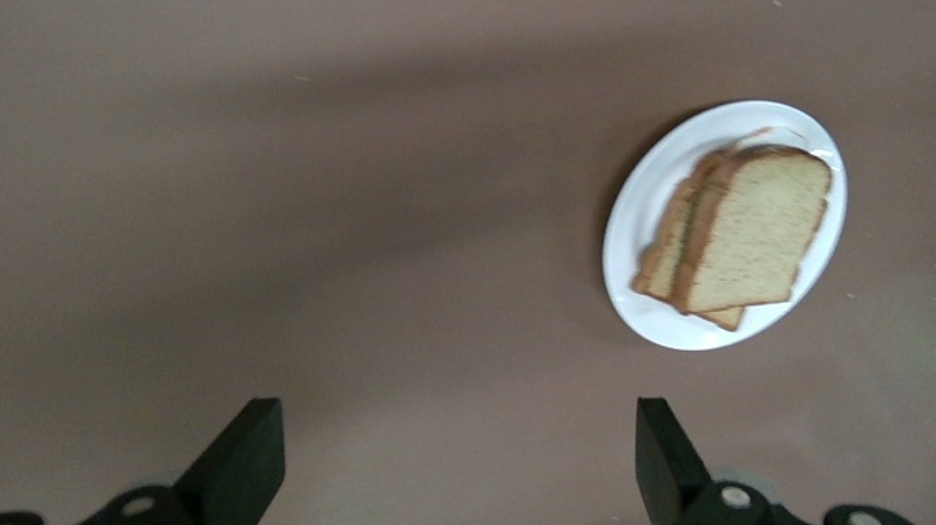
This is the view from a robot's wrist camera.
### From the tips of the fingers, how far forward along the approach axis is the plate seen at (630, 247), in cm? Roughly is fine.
32 cm in the pointing direction.

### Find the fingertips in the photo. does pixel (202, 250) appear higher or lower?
In the photo, pixel (202, 250) appears higher than the fingertips.

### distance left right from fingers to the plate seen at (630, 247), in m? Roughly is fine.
My estimate is 0.12 m right.

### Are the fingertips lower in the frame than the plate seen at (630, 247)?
Yes.

